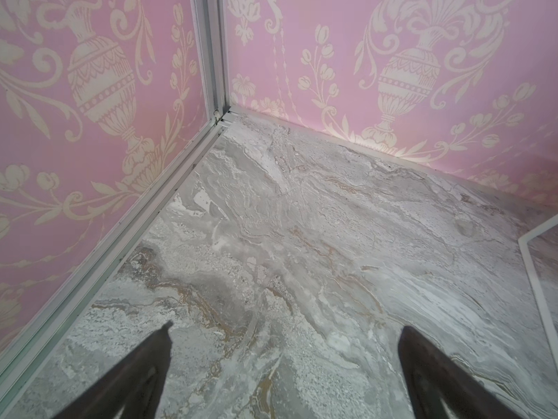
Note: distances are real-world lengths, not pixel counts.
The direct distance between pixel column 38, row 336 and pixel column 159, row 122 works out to 28.3 cm.
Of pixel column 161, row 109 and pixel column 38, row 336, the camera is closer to pixel column 38, row 336.
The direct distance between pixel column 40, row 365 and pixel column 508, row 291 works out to 51.5 cm.
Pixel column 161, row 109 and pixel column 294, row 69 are 22.8 cm apart.
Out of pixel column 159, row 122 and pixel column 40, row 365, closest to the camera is pixel column 40, row 365.
